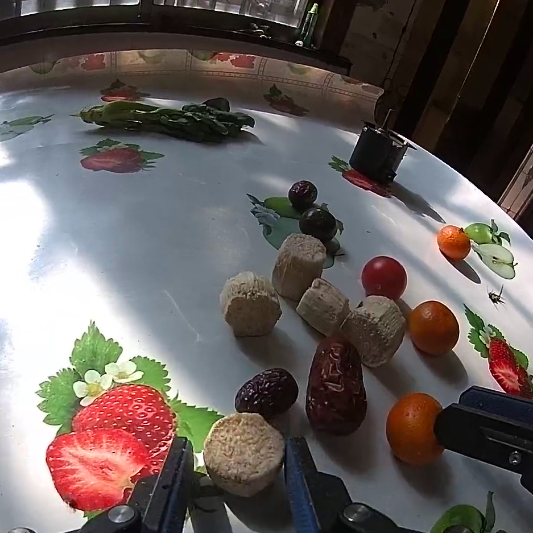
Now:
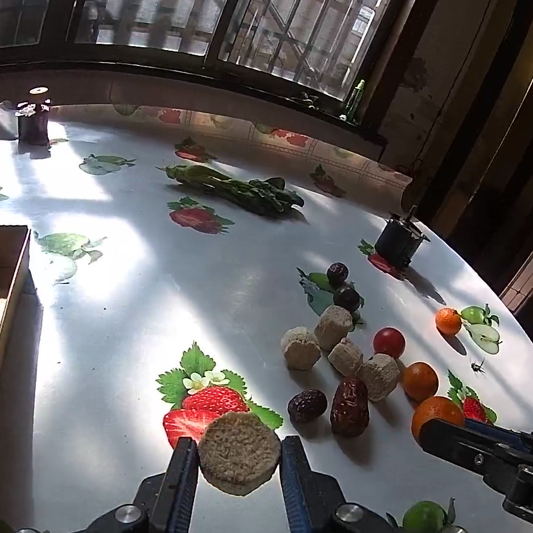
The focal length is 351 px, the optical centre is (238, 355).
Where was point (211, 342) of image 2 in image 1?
[116, 318]
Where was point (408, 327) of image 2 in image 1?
[405, 253]
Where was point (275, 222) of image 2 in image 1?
[218, 148]
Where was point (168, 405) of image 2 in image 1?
[53, 429]
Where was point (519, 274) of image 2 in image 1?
[508, 191]
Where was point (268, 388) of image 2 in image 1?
[205, 375]
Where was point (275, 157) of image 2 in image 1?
[219, 83]
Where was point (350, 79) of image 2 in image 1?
[302, 5]
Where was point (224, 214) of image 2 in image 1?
[151, 148]
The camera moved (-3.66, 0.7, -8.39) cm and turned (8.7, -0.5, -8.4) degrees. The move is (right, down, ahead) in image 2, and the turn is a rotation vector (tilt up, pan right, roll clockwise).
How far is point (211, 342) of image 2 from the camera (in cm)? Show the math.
In image 1: (116, 318)
Lens distortion: too large to triangulate
Depth ≈ 24.8 cm
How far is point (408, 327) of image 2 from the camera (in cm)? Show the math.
In image 1: (405, 253)
Lens distortion: too large to triangulate
Depth ≈ 35.3 cm
